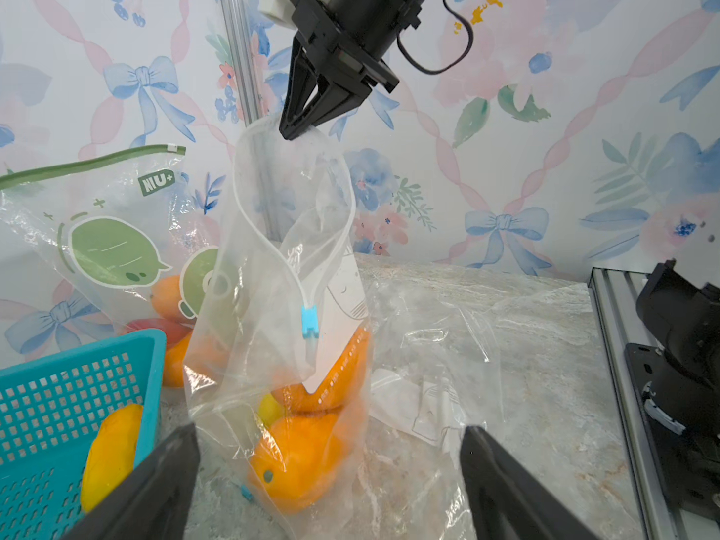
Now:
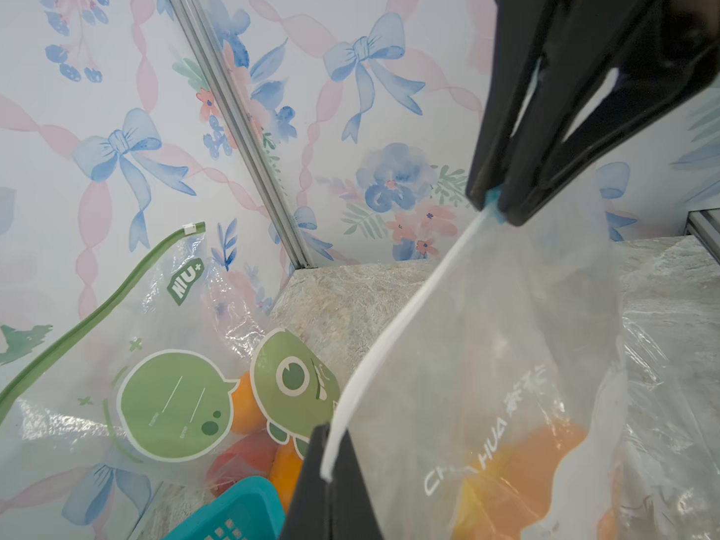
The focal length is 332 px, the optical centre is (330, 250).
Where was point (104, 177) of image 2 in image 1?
[123, 97]
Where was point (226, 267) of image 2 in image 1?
[204, 210]
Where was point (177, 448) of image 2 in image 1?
[102, 275]
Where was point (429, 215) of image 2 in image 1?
[387, 220]
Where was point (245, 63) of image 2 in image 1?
[265, 53]
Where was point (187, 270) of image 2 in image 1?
[160, 175]
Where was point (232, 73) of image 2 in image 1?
[254, 58]
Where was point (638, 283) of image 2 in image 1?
[524, 304]
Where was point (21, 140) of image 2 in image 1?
[69, 45]
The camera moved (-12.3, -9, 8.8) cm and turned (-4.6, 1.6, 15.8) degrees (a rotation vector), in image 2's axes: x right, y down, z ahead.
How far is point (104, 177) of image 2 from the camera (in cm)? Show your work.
Same point in image 1: (123, 97)
Lens distortion: small, but non-square pixels can throw off triangulation
Depth ≈ 46.7 cm
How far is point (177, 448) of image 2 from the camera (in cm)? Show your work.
Same point in image 1: (102, 275)
Lens distortion: small, but non-square pixels can throw off triangulation
Depth ≈ 28.1 cm
